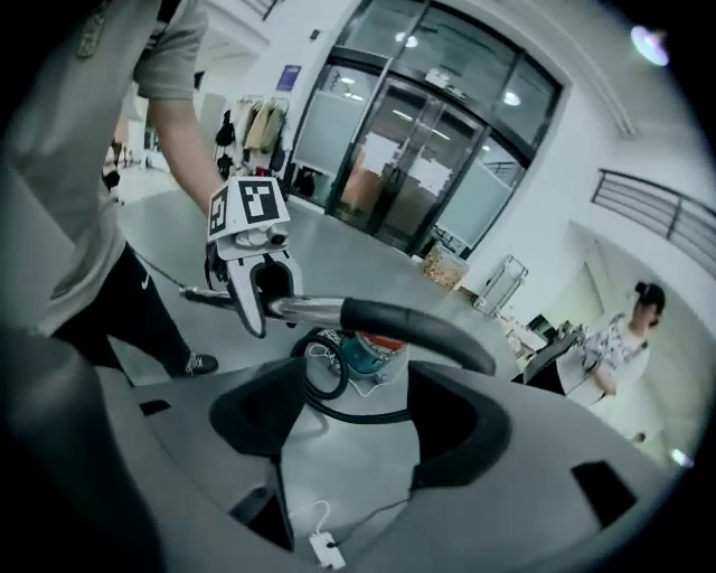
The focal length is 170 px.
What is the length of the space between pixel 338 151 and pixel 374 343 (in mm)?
2861

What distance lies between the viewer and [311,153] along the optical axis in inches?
95.71

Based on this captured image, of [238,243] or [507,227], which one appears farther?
[507,227]

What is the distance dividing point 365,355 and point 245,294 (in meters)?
0.785

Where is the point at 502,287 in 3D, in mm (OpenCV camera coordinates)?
(2741, 142, 2500)

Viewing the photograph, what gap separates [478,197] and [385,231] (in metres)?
1.716

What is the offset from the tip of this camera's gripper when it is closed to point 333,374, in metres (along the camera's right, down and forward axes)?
(-0.111, 0.533, 0.850)

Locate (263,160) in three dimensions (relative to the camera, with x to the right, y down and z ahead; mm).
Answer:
(-1411, -1870, 2154)

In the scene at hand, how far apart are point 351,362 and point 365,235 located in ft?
7.831

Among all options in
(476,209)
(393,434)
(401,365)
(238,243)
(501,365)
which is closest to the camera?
(238,243)

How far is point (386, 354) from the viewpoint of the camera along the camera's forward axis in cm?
80.1

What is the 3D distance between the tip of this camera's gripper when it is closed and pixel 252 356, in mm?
1007

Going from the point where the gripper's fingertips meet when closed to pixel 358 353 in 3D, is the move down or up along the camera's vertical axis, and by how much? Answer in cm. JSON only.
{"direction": "down", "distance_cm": 34.6}

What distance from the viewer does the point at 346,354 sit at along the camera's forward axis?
944 mm

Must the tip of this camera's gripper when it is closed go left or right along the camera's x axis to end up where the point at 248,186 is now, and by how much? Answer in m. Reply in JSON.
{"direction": "left", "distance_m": 0.126}

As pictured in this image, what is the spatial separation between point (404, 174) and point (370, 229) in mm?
1094

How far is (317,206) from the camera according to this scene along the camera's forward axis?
9.375ft

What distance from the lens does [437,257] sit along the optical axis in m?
2.475

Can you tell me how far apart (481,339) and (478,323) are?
1.192 feet

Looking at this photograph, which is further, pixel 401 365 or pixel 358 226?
pixel 358 226

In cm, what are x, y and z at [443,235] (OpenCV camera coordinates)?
(162.0, -78.5, 276.9)

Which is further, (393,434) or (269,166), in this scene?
(269,166)

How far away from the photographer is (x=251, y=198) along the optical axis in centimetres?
18.3

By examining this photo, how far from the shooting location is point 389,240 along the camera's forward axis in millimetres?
2978

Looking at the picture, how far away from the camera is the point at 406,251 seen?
3.030 meters

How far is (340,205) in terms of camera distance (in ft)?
9.235

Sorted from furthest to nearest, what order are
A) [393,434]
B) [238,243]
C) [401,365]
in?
[401,365], [393,434], [238,243]
